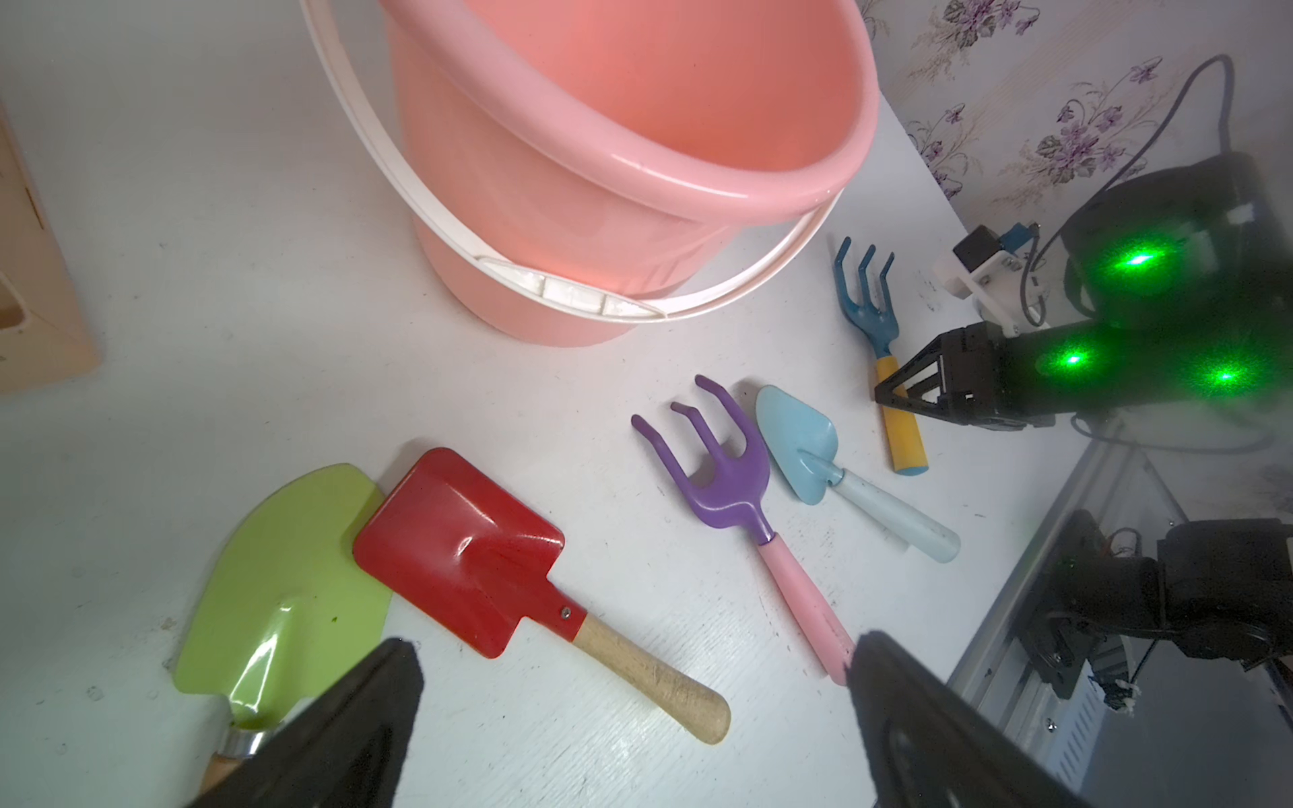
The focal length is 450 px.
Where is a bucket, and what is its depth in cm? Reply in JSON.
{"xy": [621, 130], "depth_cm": 12.3}
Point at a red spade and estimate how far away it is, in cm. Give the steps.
Position in the image: (455, 545)
Edges: (390, 496), (718, 740)
Size in pixels = √((718 − 390)² + (740 − 496)²) = 409 px
True size ≈ 20.0 cm
Depth = focal length × true size ÷ size in pixels = 450 × 20.0 ÷ 409 = 22.0 cm
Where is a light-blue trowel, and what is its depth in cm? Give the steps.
Position in the image: (801, 439)
Edges: (755, 406), (908, 544)
Size in pixels = √((908 − 755)² + (544 − 406)²) = 206 px
True size ≈ 16.1 cm
Depth = focal length × true size ÷ size in pixels = 450 × 16.1 ÷ 206 = 35.2 cm
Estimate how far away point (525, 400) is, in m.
0.281
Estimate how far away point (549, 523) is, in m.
0.258
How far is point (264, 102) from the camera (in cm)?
27.1
